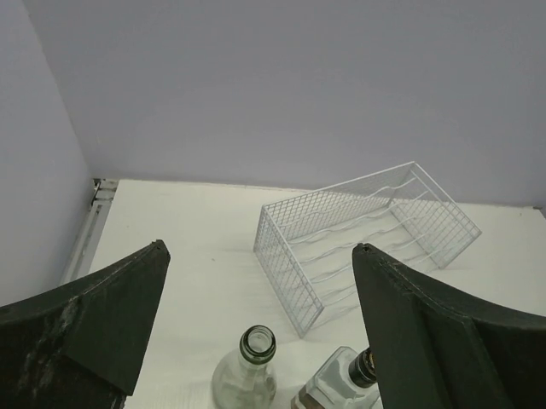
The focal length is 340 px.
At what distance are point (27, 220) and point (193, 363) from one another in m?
0.35

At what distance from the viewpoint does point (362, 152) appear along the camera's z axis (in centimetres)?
74.6

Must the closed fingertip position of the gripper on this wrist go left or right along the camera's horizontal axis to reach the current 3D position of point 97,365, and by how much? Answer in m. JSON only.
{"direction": "left", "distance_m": 0.042}

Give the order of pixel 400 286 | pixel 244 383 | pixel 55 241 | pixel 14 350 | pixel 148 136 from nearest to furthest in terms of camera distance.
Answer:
1. pixel 14 350
2. pixel 400 286
3. pixel 244 383
4. pixel 55 241
5. pixel 148 136

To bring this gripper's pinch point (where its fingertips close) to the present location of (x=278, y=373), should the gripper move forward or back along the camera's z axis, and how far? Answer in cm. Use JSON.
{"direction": "forward", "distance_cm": 40.0}

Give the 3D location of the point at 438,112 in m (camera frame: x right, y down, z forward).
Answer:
(0.330, -0.194, 0.672)

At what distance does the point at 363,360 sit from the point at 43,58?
0.65 m

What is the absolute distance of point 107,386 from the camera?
9.6 cm

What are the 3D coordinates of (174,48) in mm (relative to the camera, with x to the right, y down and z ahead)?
(-168, -266, 552)

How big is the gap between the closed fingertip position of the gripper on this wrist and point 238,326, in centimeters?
48.2

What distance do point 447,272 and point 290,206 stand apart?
37.8 centimetres

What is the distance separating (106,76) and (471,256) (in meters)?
0.85

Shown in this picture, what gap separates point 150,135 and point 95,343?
2.161 feet

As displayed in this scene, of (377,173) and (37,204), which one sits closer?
(37,204)

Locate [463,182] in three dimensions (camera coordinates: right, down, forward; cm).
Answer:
(47.6, -6.5, 83.7)

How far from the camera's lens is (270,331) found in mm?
291

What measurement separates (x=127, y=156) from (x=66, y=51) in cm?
23.2

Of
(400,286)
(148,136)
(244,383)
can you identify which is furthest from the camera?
(148,136)

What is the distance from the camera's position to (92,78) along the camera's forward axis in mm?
585

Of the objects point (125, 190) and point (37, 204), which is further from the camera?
point (125, 190)

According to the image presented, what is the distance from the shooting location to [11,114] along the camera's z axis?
18.56 inches

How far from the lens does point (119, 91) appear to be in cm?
60.7

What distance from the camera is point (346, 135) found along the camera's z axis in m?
0.71

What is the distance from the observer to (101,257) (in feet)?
2.07

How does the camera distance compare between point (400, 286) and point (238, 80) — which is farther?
point (238, 80)

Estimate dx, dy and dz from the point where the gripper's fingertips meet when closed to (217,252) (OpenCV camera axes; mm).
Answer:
(-111, 70, 527)

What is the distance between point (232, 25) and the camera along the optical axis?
52.8 cm
